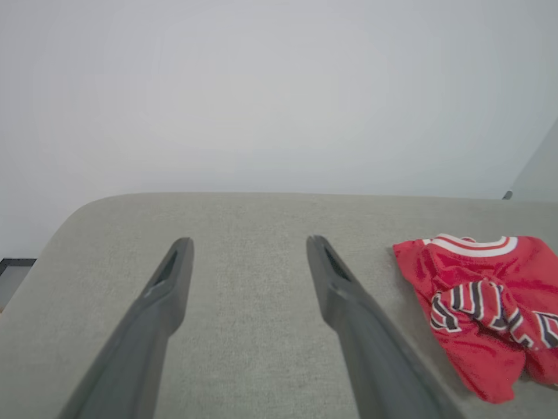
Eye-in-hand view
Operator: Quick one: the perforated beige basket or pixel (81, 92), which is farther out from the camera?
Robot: no perforated beige basket in view
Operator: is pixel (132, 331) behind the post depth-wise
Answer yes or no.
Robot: no post in view
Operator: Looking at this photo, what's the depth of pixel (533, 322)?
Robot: 25.7 cm
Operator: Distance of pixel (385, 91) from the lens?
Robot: 57.2 cm
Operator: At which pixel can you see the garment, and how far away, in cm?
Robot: (496, 308), 26.3 cm
